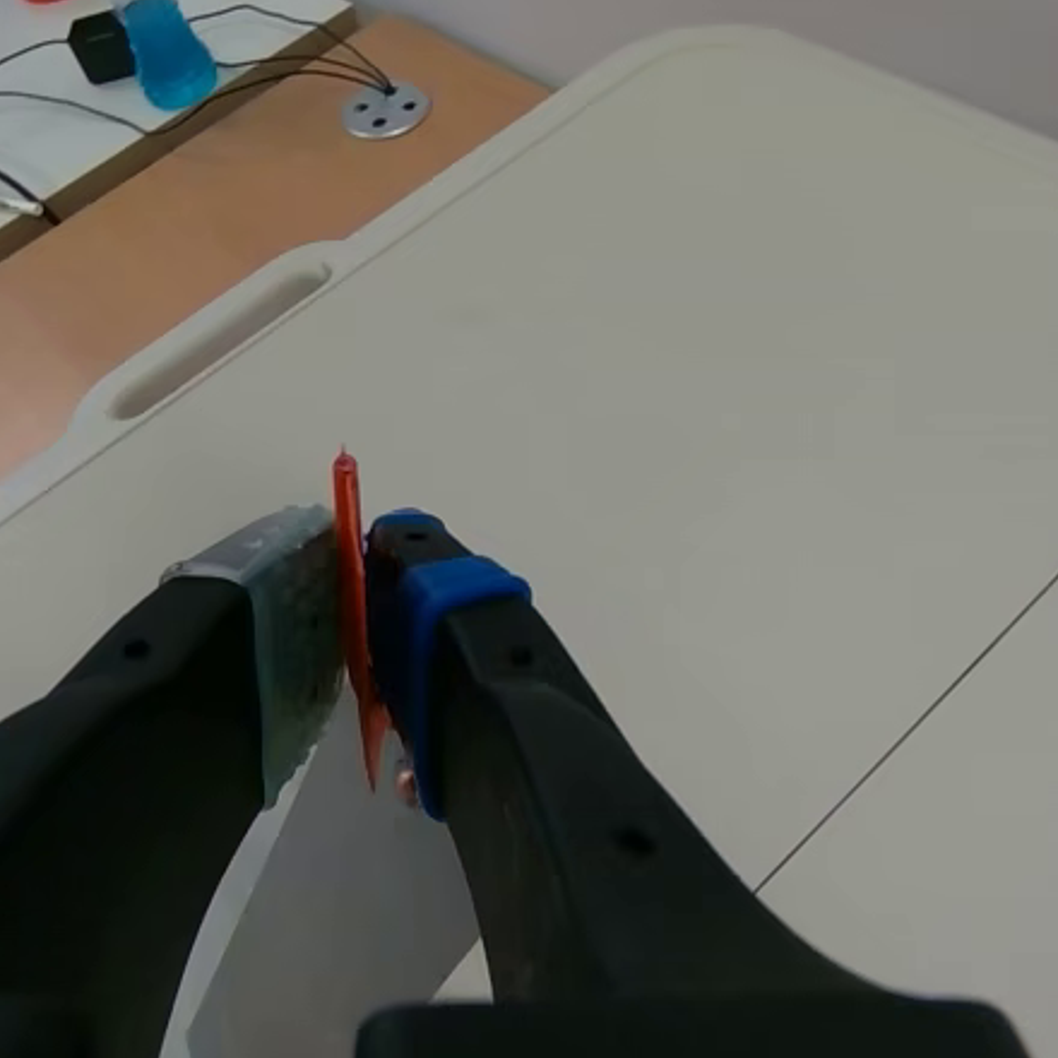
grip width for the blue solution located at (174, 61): 59 mm
